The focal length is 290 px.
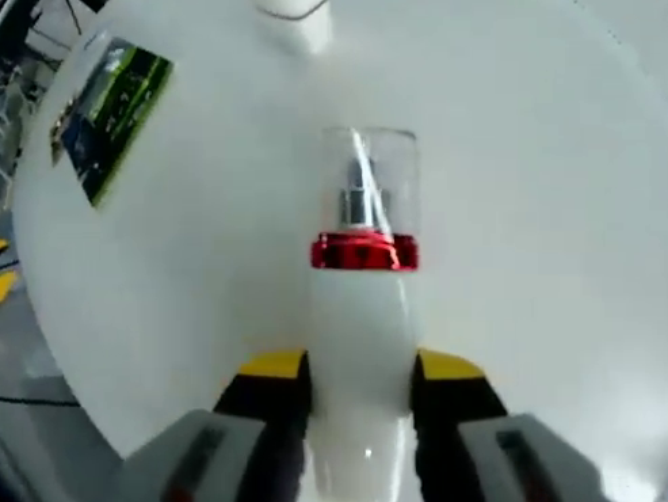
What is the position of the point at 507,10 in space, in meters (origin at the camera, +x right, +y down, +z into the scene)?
(0.111, -0.156, 0.108)

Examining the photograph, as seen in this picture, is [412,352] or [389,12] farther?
[389,12]

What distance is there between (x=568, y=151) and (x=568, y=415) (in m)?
0.162

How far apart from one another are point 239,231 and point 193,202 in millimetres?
35

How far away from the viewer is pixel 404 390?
3.57 inches

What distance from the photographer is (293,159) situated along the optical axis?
0.132 metres

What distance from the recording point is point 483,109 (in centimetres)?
11.6

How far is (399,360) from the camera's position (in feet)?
0.298

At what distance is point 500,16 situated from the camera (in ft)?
0.359

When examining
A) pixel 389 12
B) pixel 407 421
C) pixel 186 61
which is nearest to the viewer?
pixel 407 421

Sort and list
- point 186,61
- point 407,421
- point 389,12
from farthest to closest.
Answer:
point 186,61 > point 389,12 > point 407,421

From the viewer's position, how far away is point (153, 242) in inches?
5.79

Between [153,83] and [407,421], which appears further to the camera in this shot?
[153,83]

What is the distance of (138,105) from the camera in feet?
0.482

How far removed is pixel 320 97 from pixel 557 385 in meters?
0.208

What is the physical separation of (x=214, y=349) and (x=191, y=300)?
0.029 m

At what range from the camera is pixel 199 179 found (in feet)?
0.461

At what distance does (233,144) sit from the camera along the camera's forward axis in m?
0.137

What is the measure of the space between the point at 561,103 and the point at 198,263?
0.224 metres

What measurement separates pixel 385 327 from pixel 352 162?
0.058 metres

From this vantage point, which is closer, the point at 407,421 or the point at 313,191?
the point at 407,421

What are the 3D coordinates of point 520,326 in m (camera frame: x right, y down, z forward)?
(0.091, 0.040, 0.115)

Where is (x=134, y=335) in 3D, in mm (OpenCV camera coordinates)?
(-137, 61, 153)
